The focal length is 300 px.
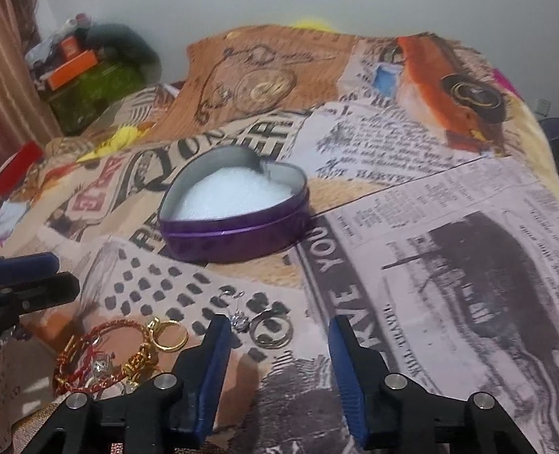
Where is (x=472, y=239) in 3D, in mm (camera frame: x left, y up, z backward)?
(-126, -6, -168)

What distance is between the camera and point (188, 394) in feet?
0.221

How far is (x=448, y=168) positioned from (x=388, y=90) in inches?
13.21

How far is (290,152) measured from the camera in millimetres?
277

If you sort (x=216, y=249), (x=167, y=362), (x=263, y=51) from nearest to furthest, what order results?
(x=167, y=362) < (x=216, y=249) < (x=263, y=51)

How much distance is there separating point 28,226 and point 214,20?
1.424m

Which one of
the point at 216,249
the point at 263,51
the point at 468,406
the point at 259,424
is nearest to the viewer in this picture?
the point at 468,406

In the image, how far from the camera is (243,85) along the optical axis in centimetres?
56.5

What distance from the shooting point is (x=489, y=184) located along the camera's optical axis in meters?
0.207

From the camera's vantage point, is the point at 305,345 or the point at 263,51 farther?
the point at 263,51

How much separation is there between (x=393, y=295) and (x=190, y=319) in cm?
11.1

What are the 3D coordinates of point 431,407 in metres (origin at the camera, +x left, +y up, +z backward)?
(-0.041, -0.047, -0.063)

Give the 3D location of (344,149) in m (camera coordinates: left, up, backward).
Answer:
(-0.059, 0.070, -0.264)

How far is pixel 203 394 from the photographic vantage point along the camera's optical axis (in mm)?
68

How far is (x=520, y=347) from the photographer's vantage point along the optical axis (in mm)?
109

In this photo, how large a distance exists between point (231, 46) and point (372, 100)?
0.373 meters

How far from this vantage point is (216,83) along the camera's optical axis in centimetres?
57.3

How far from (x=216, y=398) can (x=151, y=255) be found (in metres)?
0.150

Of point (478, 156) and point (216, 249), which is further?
point (478, 156)

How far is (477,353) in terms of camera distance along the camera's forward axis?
0.376ft

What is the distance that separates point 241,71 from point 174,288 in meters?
0.540

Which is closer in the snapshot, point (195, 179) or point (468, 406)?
point (468, 406)

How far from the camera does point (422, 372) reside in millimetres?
118
